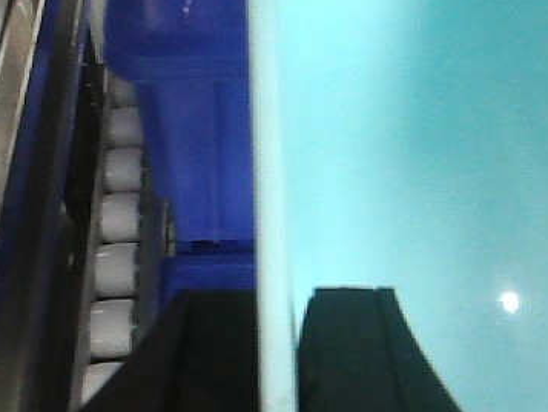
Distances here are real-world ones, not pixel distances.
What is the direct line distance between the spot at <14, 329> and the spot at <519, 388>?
I get 31.8 cm.
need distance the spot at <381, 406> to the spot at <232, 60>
Roughly 25.9 cm in a straight line.
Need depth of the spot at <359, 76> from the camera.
Its depth is about 22.3 cm.
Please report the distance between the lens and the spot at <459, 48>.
I'd say 22.2 cm.
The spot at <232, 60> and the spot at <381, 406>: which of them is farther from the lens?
The spot at <232, 60>.
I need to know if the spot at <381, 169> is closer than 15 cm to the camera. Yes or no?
no
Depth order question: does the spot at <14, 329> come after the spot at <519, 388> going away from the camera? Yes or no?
yes
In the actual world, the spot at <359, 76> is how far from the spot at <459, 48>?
Around 3.1 cm, point to point.
